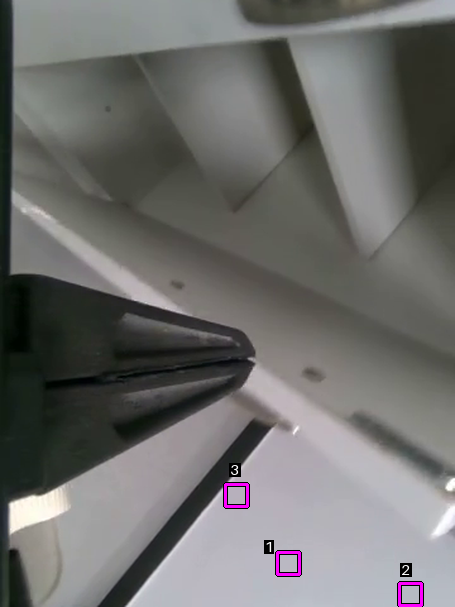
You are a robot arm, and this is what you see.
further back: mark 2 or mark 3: Mark 3.
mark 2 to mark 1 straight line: 0.4 m.
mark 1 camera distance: 1.3 m.
